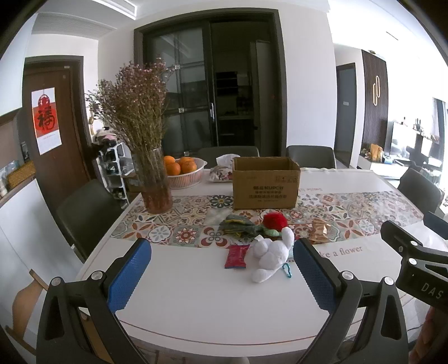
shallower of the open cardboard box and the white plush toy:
The white plush toy
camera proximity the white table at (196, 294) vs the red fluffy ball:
The white table
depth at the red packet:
410 millimetres
